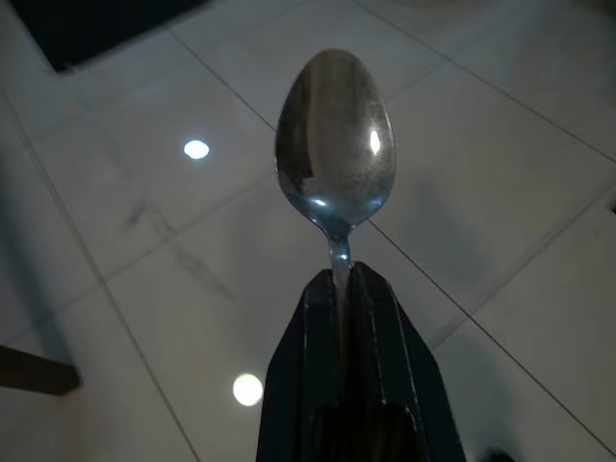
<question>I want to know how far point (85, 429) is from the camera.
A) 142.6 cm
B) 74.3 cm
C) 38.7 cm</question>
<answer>B</answer>
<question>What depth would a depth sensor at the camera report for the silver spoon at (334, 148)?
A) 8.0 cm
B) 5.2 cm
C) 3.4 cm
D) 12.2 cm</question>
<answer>D</answer>
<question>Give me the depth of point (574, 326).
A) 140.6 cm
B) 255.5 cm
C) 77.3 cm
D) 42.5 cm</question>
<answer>C</answer>
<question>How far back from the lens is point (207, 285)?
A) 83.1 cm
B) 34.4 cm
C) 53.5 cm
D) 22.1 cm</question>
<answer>A</answer>
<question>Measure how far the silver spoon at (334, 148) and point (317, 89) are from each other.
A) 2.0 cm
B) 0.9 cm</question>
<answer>A</answer>
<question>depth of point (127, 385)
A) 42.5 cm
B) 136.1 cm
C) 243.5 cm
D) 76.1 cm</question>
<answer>D</answer>
